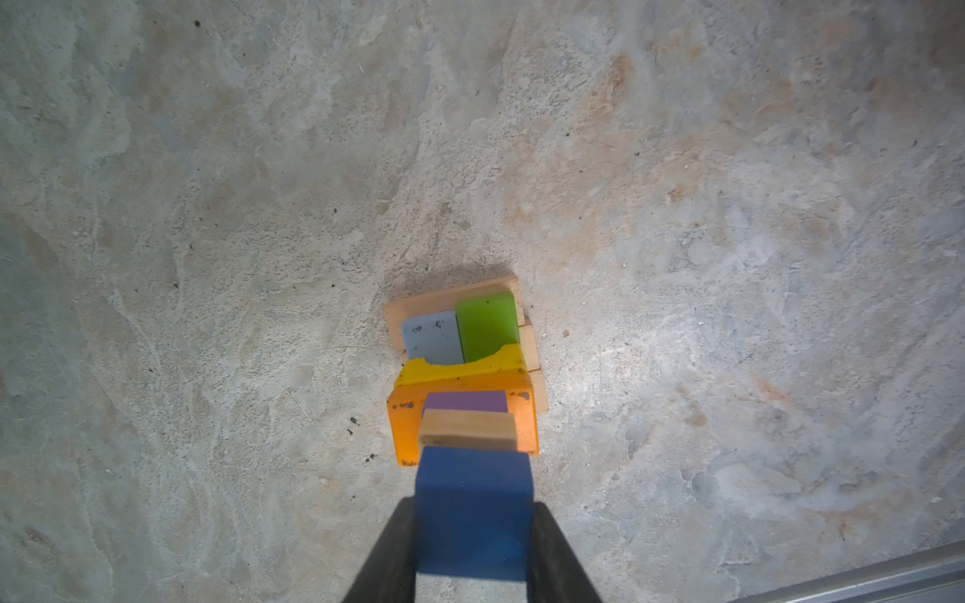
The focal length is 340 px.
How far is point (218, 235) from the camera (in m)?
0.196
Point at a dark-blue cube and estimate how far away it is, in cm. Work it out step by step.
Pixel: (474, 486)
Endpoints: (415, 509), (531, 517)
Apparent span = √((531 − 415)² + (517 − 509)²) = 116 px
True span ≈ 3.0 cm
Depth = focal length × true span / apparent span = 340 × 3.0 / 116 = 8.8 cm
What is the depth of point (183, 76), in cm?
17.7
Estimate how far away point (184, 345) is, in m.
0.214
